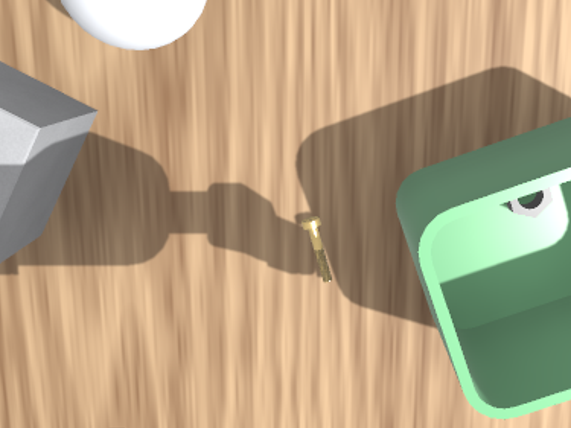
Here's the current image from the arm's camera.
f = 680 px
Question: Between the bolt at (317,245) and the spot at (551,159), which is further from where the shot was taken?
Answer: bolt at (317,245)

Question: What's the depth of the nut at (533,206) in this frame (centimetres)?
Answer: 26.1

Question: At what distance from the camera does the spot at (416,105) appear (centimetres)?
Answer: 26.3

Question: Need depth of the spot at (264,372) from the camera. Measure in centimetres.
Answer: 29.5

Question: dist the nut at (533,206) to the bolt at (317,245) (centimetres)?
Answer: 8.7

Question: Say the depth of the spot at (162,282). Measure in centimetres.
Answer: 28.7

Question: How far does the camera sit from the spot at (239,290) (centimetres)?
Answer: 28.6

